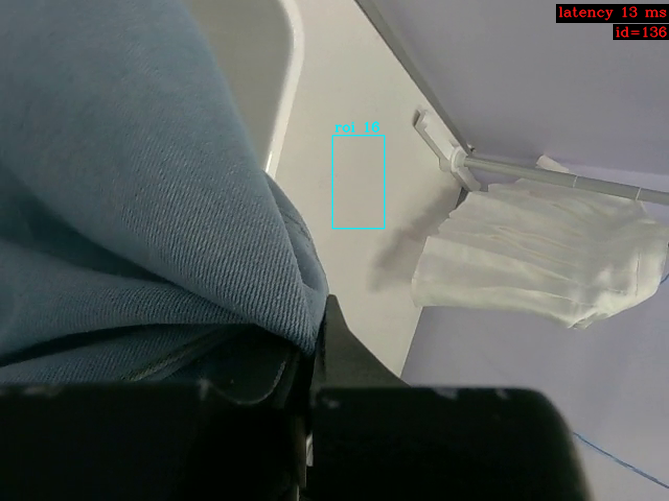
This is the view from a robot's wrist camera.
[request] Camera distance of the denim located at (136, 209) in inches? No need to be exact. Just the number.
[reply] 4
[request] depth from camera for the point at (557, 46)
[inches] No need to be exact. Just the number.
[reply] 22
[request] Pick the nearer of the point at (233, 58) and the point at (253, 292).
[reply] point at (253, 292)
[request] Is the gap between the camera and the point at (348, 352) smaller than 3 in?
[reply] no
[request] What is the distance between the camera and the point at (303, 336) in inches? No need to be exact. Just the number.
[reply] 4
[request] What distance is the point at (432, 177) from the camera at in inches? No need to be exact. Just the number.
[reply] 34
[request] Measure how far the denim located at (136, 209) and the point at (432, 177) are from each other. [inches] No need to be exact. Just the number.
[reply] 32
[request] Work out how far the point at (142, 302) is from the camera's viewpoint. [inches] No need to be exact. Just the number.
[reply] 4
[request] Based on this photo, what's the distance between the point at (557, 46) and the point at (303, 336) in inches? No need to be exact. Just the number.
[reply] 25
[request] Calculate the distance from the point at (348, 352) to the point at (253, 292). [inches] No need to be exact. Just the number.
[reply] 1
